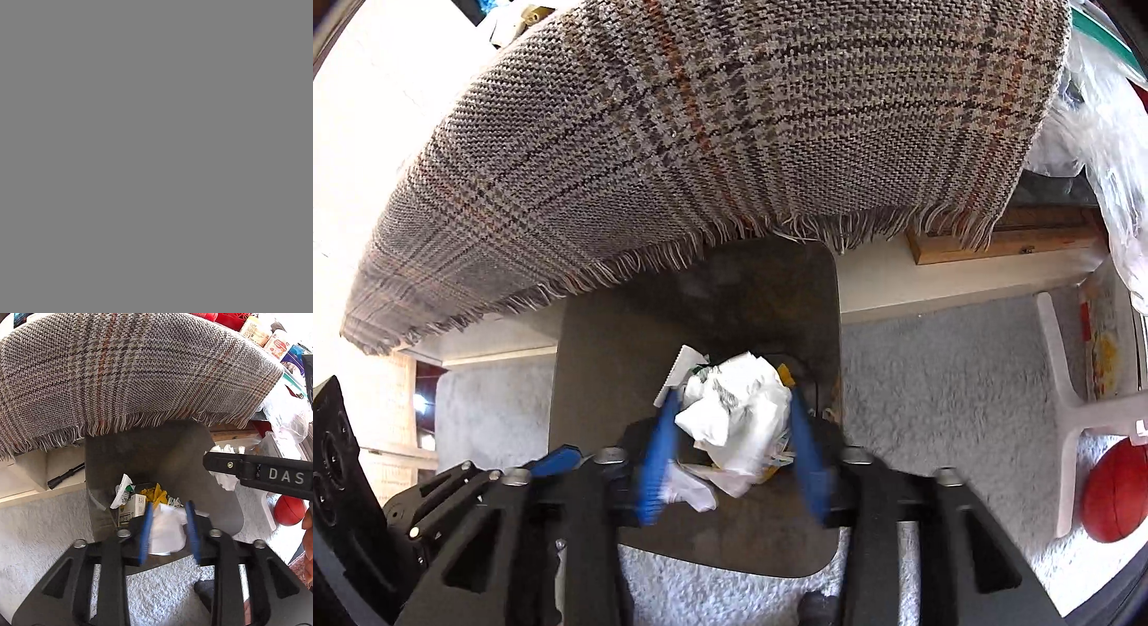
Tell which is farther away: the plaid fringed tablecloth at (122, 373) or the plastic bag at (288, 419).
I'd go with the plastic bag.
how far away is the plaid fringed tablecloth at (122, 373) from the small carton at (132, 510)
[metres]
It comes to 0.247m.
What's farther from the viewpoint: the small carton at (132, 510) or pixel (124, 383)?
The small carton at (132, 510).
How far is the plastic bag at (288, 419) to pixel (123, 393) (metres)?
~0.380m
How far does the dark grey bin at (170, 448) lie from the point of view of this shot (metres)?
0.274m from the camera.
